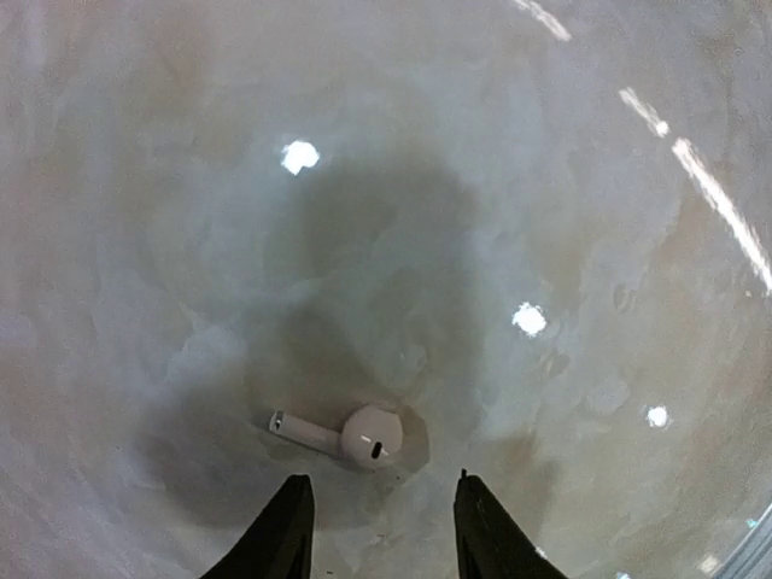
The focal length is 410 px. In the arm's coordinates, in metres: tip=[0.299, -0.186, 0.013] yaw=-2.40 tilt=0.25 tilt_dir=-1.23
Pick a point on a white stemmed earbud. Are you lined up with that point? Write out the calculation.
White stemmed earbud: at (368, 440)
Going straight down, the gripper lands at: (380, 470)
Error right in the image ≈ -0.004 m
Error up in the image ≈ 0.012 m
Image right, in the arm's axes = (cos(yaw), sin(yaw)) = (cos(-2.40), sin(-2.40)) = (-0.737, -0.675)
Image up, in the arm's axes = (-sin(yaw), cos(yaw)) = (0.675, -0.737)
Move = error right × image right + error up × image up = -0.004 × (-0.737, -0.675) + 0.012 × (0.675, -0.737) = (0.011, -0.006) m
Goal = tip + move = (0.299, -0.186) + (0.011, -0.006) = (0.310, -0.192) m
Distance to move = √(0.011² + (-0.006)²) = 0.013 m
Lined up (within 0.02 m)? 0.013 < 0.02, so yes
